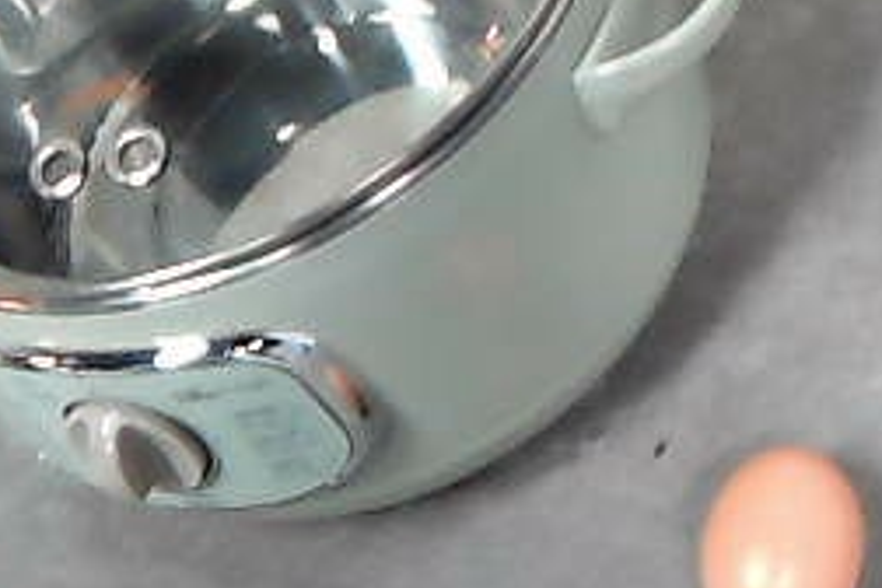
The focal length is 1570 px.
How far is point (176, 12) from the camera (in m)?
0.49
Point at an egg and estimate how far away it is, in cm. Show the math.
Location: (778, 551)
Opposite edges: (698, 551), (866, 551)
Apparent size = 866 - 698 = 168 px
Actual size ~ 4.4 cm
Depth = focal length * actual size / apparent size = 1570 * 4.4 / 168 = 41.1 cm
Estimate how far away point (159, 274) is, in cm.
37.8
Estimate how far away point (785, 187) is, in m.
0.51
